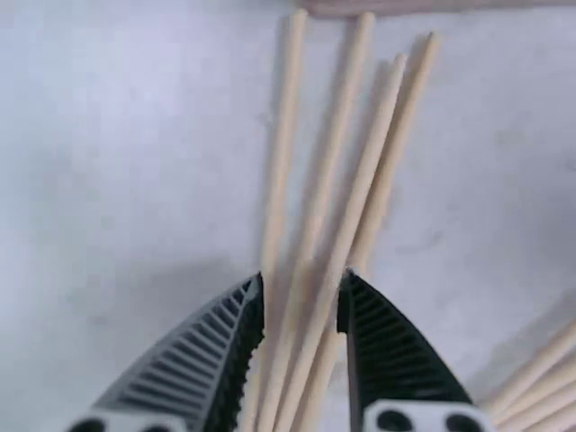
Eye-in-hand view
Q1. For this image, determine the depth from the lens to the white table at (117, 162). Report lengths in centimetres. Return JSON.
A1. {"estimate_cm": 15.1}

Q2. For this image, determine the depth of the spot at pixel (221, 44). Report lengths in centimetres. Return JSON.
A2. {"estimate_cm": 14.3}

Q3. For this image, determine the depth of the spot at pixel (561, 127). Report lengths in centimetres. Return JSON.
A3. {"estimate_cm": 13.0}

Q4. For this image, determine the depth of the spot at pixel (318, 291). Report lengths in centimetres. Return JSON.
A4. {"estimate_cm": 14.4}

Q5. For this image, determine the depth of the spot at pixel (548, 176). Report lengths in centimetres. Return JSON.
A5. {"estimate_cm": 13.1}

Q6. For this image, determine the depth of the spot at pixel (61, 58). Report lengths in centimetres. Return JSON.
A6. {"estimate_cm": 15.1}

